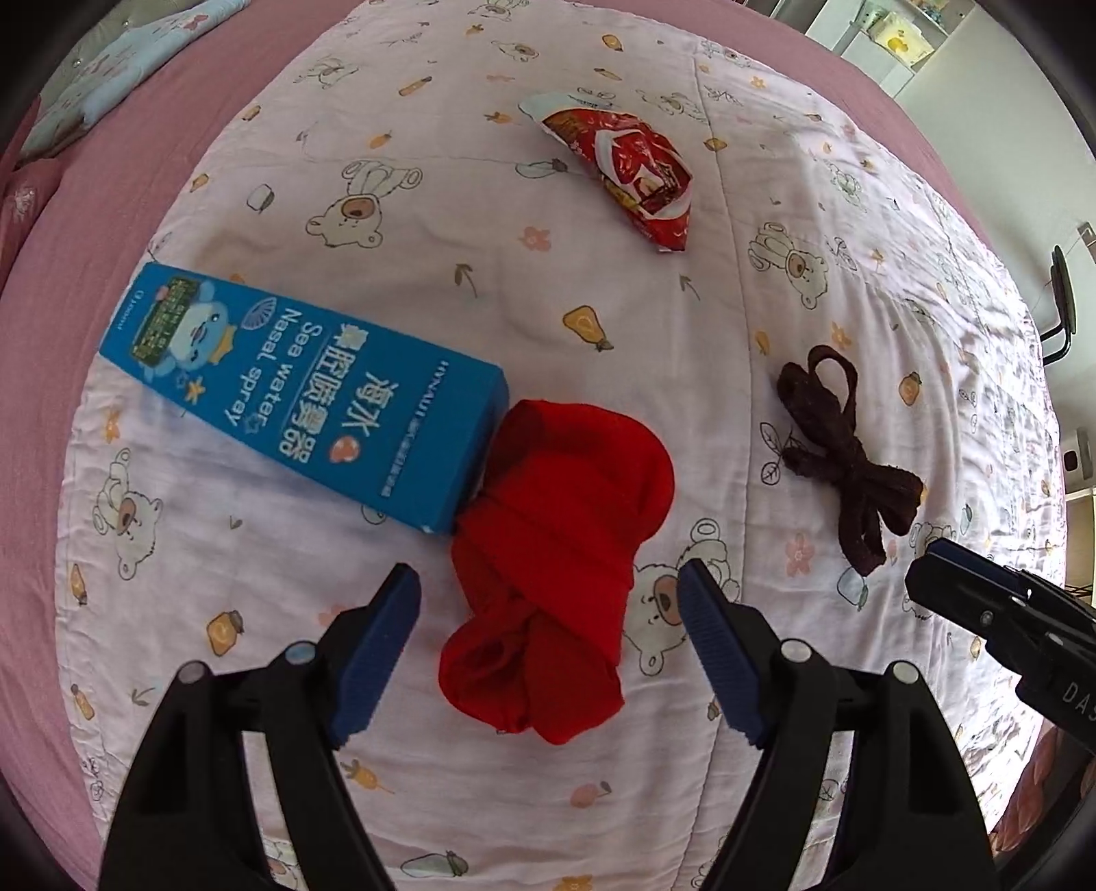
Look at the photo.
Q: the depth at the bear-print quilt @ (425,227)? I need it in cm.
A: ~15.7 cm.
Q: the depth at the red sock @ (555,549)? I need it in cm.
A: ~10.1 cm.
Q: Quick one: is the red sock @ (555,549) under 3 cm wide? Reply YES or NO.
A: NO.
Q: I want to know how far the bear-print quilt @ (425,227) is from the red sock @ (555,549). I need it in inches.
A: ~5.8 in.
